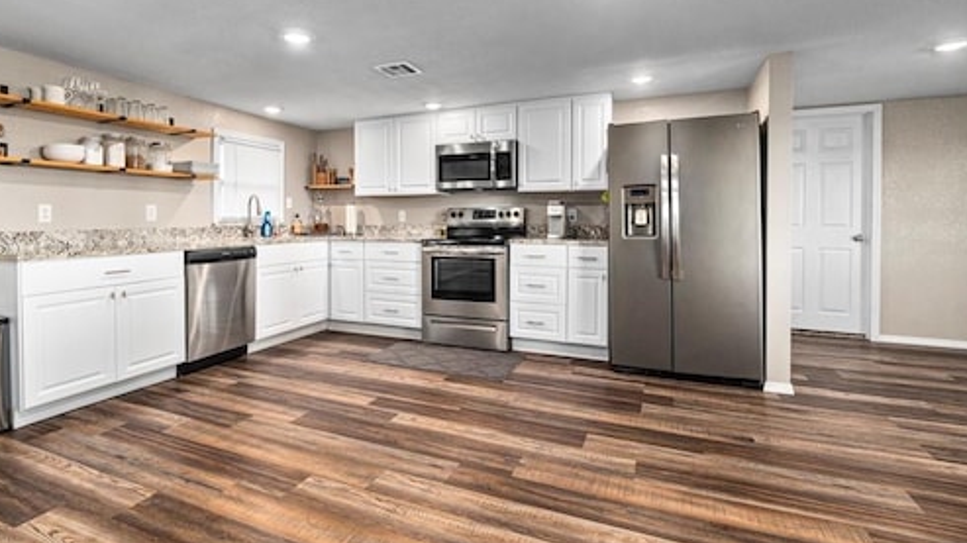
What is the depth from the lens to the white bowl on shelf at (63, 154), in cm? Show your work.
Opposite edges: (41, 149), (85, 154)
Real size across the line of sight ≈ 29.3 cm
Size in pixels = sqrt((85 - 41)^2 + (154 - 149)^2) = 44 px
Focal length ≈ 500 px
Depth = focal length * real size / size in pixels = 500 * 29.3 / 44 = 333.0 cm
